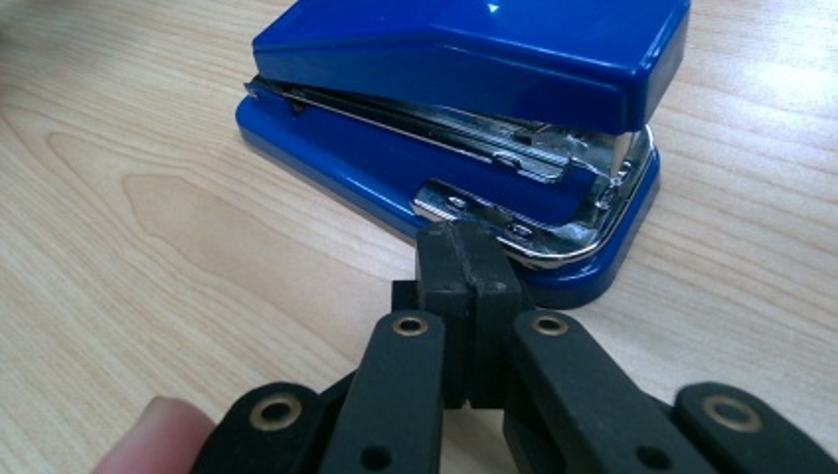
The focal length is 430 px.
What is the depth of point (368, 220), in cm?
12.9
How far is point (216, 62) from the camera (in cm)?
19.1
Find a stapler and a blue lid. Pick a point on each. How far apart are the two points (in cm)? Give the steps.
Stapler: pixel (528, 168), depth ~ 10.9 cm
Blue lid: pixel (568, 64), depth ~ 7.7 cm
Offset in the image plane ~ 1.4 cm
Depth offset = 10.9 - 7.7 = 3.2 cm
Total distance = sqrt(offset in the image plane**2 + depth offset**2) = sqrt(1.4**2 + 3.2**2) = 3.5 cm
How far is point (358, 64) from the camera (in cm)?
11.0
